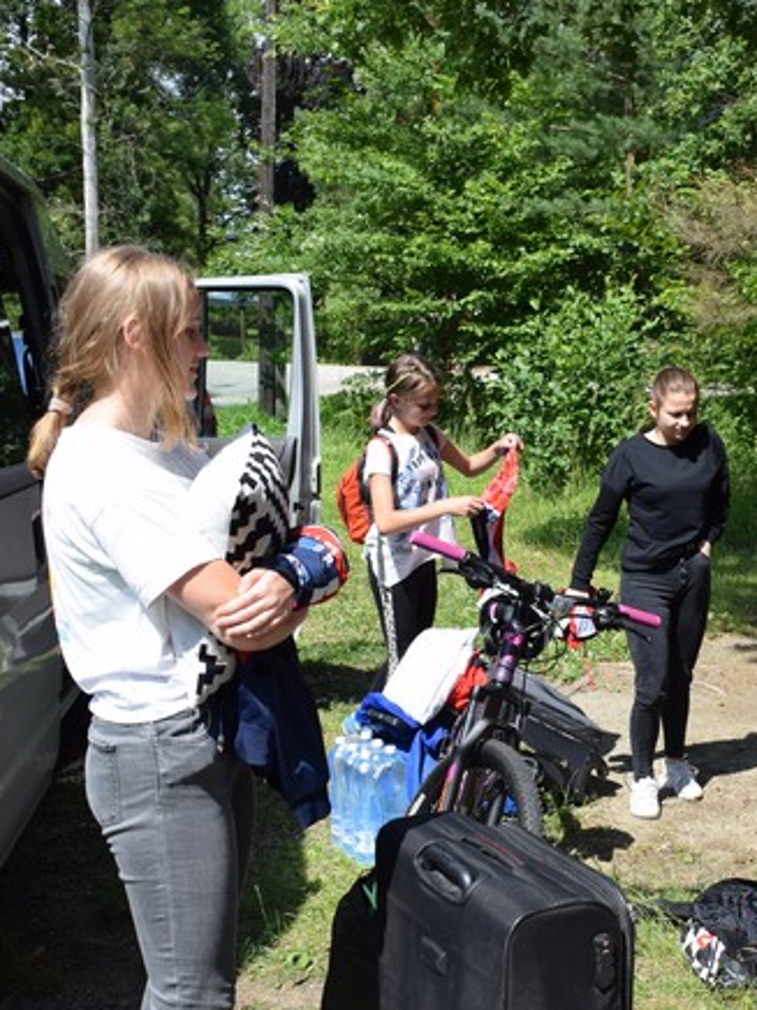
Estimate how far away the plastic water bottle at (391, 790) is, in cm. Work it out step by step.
Endpoints: (386, 744), (382, 828)
Actual span ≈ 30.1 cm
Span in pixels = √((386 - 382)² + (828 - 744)²) = 84 px
Focal length ≈ 1360 px
Distance = focal length × actual span / span in pixels = 1360 × 30.1 / 84 = 487.3 cm
